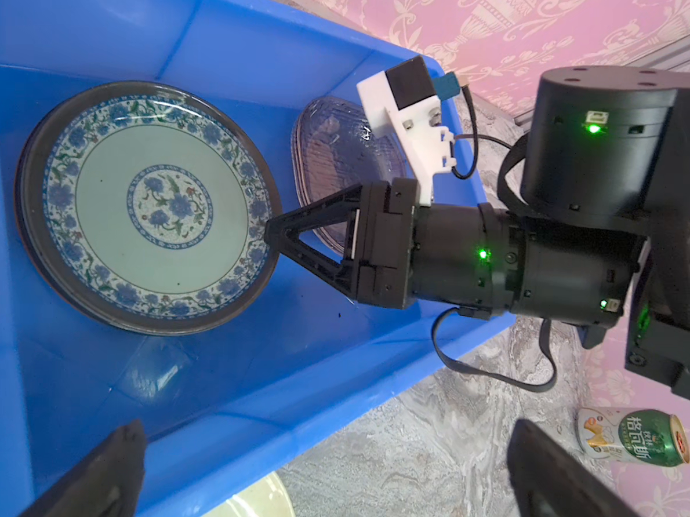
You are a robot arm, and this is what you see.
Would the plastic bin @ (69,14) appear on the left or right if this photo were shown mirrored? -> Right
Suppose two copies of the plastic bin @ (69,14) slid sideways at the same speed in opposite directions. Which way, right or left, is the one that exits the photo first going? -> Left
